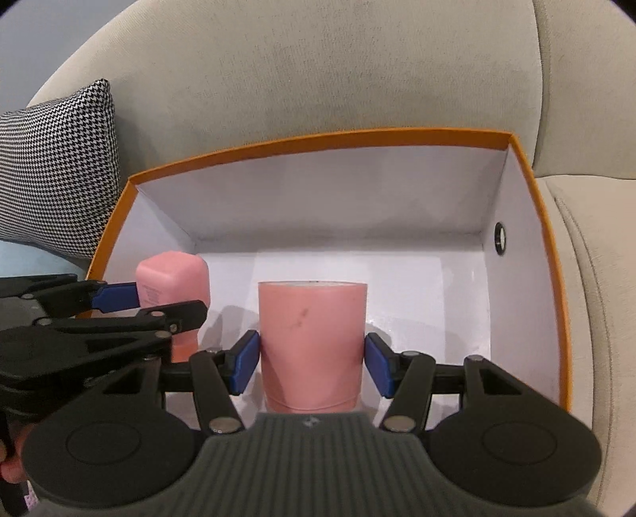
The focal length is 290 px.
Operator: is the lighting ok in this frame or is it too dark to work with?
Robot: The lighting is fine, soft and fairly even with only mild shadows.
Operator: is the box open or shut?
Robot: open
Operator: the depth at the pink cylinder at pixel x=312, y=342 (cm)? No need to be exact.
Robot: 11
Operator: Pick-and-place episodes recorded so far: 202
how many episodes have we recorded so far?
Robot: We've recorded 202 episodes so far.
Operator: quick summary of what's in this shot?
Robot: A gripper with blue-tipped jaws is at a pink cup in front of a white-lined box with an orange rim on a beige sofa, with a second gripper and another pink item at the left.
